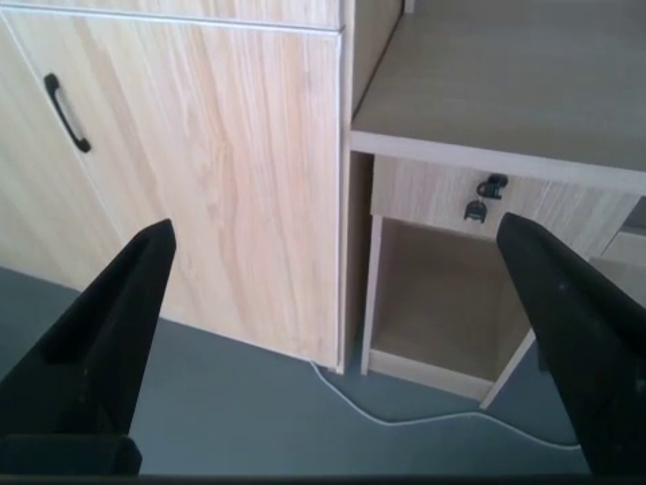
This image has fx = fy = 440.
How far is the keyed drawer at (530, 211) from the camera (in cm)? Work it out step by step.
Actual size: about 28.1 cm
Endpoints: (372, 187), (620, 226)
Size in the image = sqrt((620 - 372)^2 + (226 - 187)^2) = 251 px
Depth = focal length * actual size / size in the image = 440 * 28.1 / 251 = 49.3 cm
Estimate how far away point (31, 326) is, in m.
1.04
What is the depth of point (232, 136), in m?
0.54
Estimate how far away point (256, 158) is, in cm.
55.7
